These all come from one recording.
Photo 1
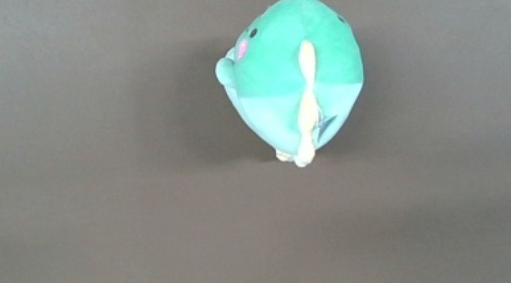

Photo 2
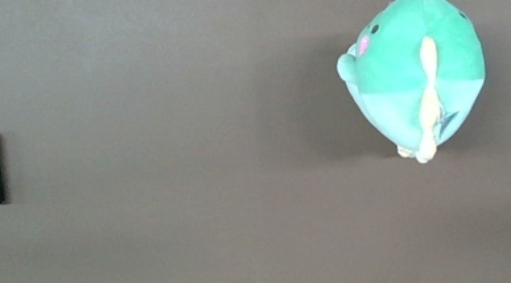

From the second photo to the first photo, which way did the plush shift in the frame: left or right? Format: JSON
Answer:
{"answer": "left"}
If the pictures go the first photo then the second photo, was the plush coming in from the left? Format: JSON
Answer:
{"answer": "yes"}
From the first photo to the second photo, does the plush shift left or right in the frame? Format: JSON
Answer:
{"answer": "right"}
